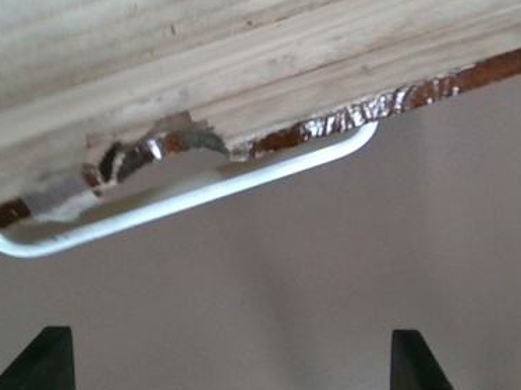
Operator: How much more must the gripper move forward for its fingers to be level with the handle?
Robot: 0.077 m
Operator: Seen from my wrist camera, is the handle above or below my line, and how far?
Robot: 0.018 m up
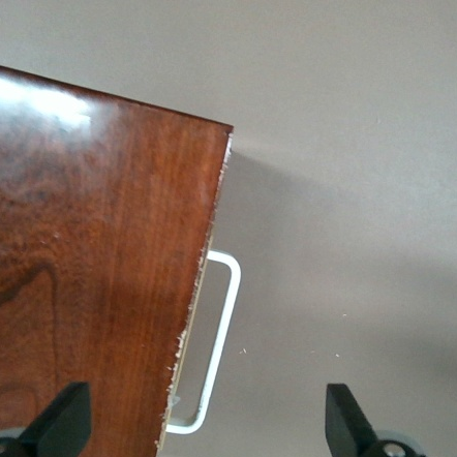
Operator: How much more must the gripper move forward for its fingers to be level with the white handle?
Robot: 0.175 m
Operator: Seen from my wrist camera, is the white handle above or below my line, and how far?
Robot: 0.105 m down
